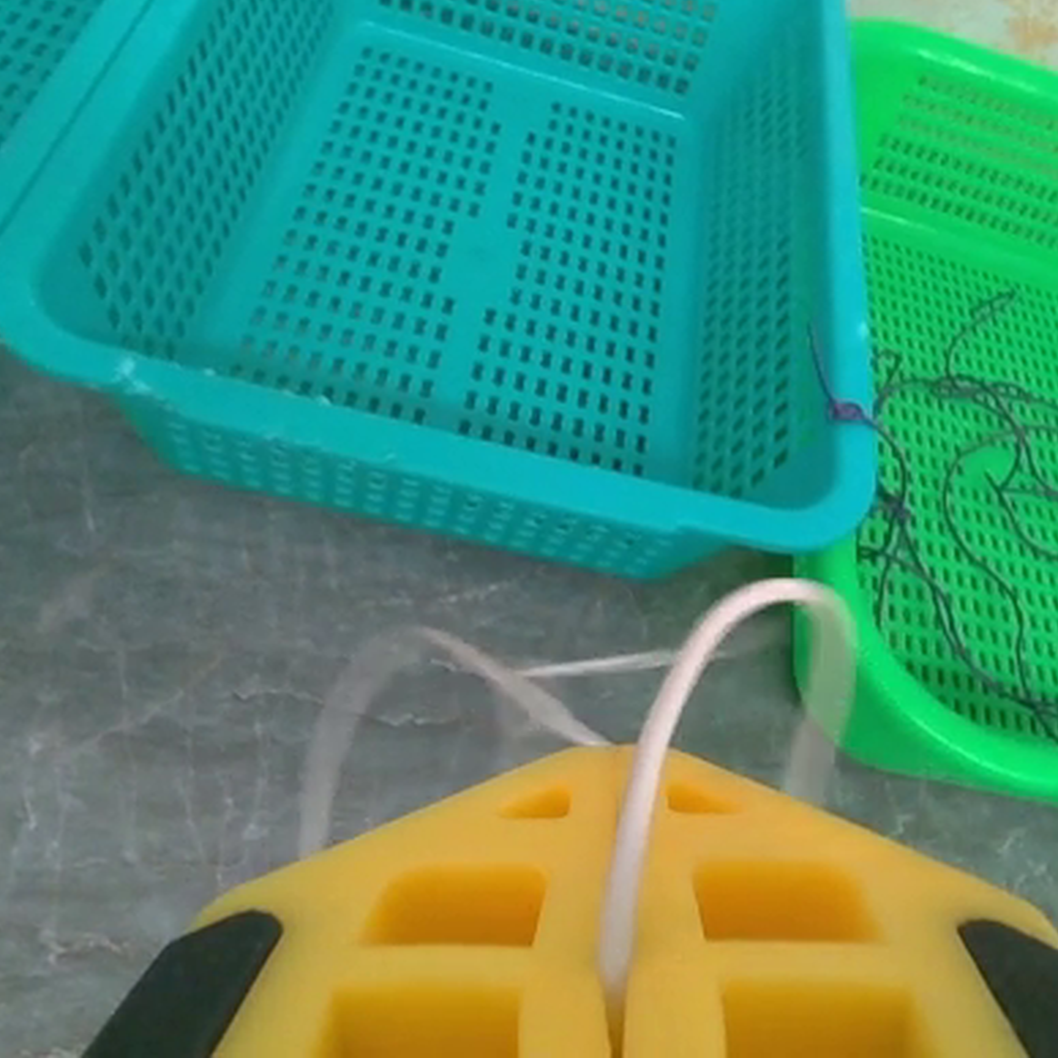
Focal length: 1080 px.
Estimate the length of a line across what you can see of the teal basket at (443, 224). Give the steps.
Physical span ≈ 25.9 cm
Edge pixels: (104, 83), (862, 299)
Span in pixels = √((862 - 104)² + (299 - 83)²) = 788 px
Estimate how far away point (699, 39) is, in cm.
54.9
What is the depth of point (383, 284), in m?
0.456
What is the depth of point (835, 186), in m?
0.407
